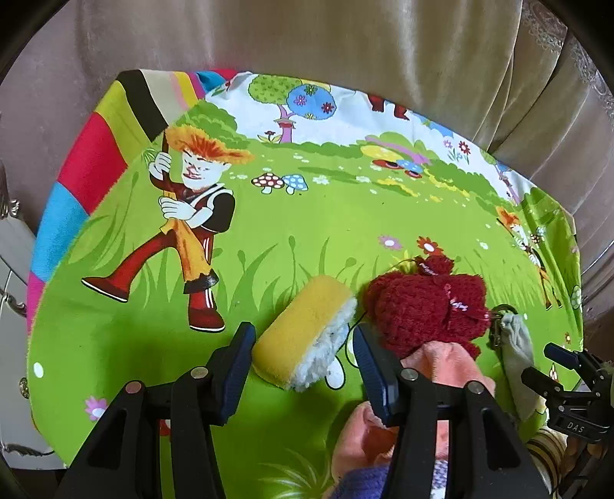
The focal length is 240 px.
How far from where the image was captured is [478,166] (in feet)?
1.45

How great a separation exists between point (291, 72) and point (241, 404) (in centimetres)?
51.7

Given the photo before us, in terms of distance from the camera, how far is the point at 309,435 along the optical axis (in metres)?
0.12

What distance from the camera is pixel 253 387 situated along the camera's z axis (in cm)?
13.5

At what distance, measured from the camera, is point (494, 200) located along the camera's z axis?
39.3 centimetres

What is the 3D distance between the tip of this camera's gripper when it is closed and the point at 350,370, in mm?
57

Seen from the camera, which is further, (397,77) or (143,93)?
(397,77)

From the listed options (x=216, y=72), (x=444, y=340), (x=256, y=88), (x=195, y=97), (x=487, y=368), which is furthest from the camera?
(x=256, y=88)

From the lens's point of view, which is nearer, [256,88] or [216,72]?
[216,72]

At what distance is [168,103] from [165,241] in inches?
7.28

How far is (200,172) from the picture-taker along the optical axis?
0.806ft

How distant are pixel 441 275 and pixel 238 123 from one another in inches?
14.51

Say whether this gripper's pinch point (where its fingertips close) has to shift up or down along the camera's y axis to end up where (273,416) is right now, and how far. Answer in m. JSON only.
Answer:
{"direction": "down", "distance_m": 0.061}

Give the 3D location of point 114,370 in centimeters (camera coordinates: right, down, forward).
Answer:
(-12.2, 6.8, 10.6)

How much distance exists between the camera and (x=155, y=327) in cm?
14.1

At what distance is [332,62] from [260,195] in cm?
33.4

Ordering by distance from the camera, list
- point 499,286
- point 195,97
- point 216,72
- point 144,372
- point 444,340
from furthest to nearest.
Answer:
1. point 216,72
2. point 195,97
3. point 499,286
4. point 444,340
5. point 144,372

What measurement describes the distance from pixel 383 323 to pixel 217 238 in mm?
152

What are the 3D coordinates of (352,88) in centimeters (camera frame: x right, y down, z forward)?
(10.3, -36.2, 38.0)

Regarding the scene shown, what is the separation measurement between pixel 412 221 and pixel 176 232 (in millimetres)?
260

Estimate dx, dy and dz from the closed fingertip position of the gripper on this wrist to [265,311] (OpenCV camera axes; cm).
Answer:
(-2.6, -0.1, 3.8)

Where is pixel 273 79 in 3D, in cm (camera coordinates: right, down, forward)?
(-5.7, -36.4, 35.8)

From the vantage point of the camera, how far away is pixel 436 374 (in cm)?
10.5

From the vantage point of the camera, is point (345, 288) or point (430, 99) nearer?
point (345, 288)

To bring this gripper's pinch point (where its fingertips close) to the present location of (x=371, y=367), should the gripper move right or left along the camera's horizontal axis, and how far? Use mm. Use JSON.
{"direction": "right", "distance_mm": 27}

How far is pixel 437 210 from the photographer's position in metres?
0.29

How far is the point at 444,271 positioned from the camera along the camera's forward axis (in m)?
0.18
